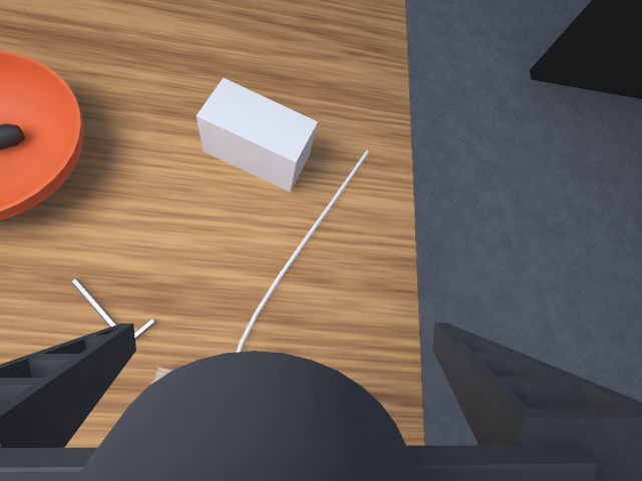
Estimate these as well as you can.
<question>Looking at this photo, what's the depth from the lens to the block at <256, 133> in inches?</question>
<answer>12.9</answer>
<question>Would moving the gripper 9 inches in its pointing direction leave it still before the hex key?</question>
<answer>Nope</answer>
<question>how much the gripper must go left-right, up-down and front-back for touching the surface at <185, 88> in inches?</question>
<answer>4.8 to the left; 5.0 up; 11.6 forward</answer>
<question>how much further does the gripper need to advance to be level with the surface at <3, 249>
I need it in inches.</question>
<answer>7.1</answer>
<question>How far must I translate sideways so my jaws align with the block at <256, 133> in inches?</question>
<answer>1.5 to the left</answer>
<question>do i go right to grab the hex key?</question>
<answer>Nope</answer>
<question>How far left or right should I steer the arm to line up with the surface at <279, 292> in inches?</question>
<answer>0.8 to the left</answer>
